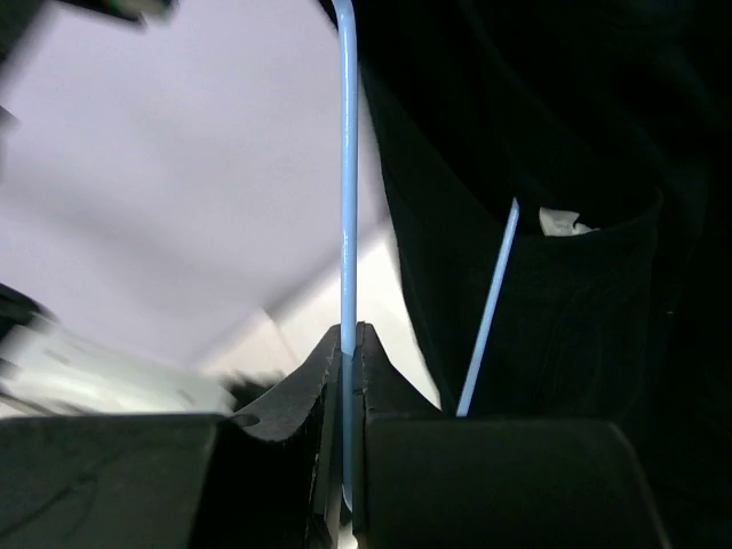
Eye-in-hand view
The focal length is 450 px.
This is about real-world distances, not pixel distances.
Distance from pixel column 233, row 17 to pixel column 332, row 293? 39.8 centimeters.
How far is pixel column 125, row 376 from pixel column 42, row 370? 6.7 centimeters.
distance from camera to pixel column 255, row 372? 67.7 centimeters.
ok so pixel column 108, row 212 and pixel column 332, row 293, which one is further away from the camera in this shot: Pixel column 332, row 293.
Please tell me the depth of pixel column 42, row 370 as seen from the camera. 39.3 centimeters.
